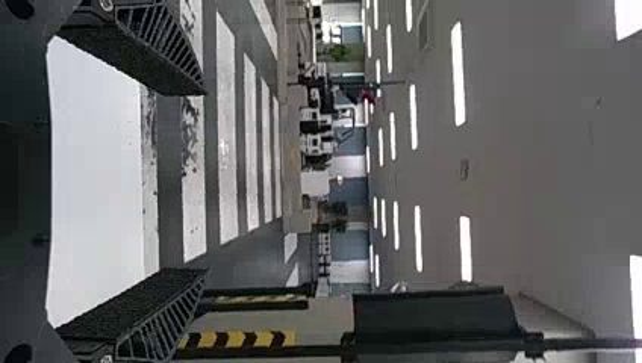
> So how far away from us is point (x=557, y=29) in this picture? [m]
around 2.30 m
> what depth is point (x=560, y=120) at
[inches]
around 91 in
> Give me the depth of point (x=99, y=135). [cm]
around 51 cm
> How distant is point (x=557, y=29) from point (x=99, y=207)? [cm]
around 291 cm
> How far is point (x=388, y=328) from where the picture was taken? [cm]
around 146 cm
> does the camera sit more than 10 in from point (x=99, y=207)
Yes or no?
yes
